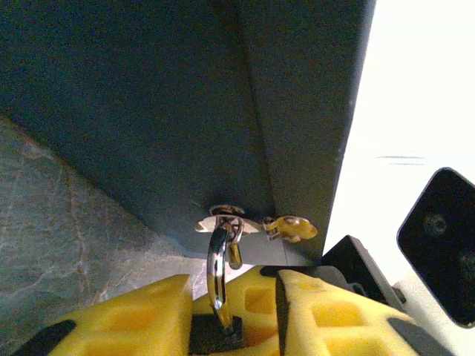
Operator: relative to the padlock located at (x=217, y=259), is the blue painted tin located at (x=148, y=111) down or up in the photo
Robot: Up.
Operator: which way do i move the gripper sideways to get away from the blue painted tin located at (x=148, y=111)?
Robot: Right.
